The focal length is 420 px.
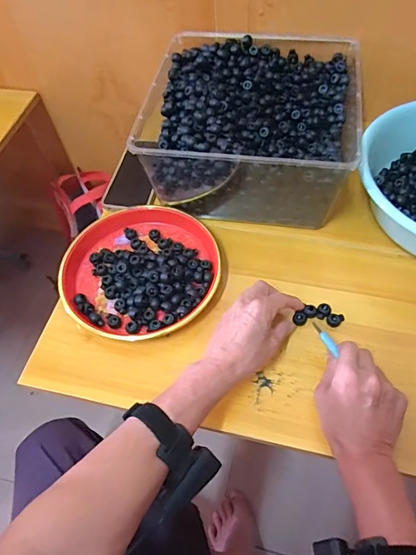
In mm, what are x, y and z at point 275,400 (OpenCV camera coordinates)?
(81, 147, 503)

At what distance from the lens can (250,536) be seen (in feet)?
2.611

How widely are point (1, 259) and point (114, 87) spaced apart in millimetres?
554

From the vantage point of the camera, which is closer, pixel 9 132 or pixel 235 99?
pixel 235 99

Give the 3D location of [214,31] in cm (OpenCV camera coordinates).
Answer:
(1.1, -37.8, 65.9)

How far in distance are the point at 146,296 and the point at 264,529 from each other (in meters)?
0.551

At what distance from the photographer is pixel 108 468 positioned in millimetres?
349

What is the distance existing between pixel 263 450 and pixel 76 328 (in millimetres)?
542

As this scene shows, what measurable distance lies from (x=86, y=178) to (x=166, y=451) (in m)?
0.763

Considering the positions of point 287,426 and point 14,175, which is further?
point 14,175

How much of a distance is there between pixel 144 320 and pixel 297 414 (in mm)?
224

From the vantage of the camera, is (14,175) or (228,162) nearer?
(228,162)

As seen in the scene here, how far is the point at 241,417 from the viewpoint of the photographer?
1.620 feet

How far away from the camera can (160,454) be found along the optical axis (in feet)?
1.251

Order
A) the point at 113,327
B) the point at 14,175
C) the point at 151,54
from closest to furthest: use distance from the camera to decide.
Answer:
the point at 113,327
the point at 151,54
the point at 14,175

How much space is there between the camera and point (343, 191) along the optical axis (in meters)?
0.650

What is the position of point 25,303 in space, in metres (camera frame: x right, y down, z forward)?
(-0.493, 0.069, 1.154)

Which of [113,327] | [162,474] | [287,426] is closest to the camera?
[162,474]

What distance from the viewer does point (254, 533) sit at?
801mm

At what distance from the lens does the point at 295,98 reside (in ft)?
2.185

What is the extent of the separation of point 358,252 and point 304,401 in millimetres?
244

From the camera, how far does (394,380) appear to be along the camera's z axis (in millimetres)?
506

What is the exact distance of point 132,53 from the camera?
2.519 feet
